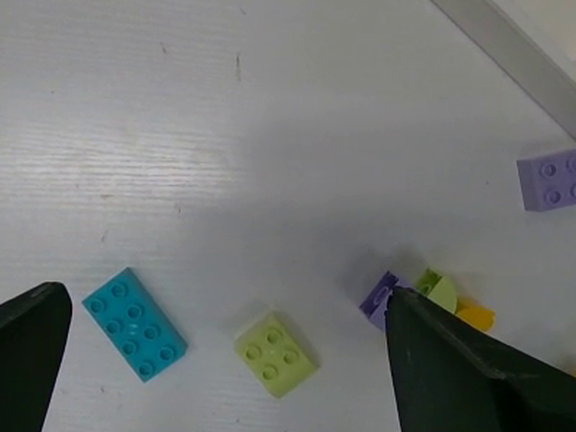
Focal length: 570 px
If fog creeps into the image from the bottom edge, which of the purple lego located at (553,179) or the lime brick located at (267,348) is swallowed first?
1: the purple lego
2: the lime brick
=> 2
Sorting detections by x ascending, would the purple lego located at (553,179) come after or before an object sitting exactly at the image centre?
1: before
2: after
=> 2
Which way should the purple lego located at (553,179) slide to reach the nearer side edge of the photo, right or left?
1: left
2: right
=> 2
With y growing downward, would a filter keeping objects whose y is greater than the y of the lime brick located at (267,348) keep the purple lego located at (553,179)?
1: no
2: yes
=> 1
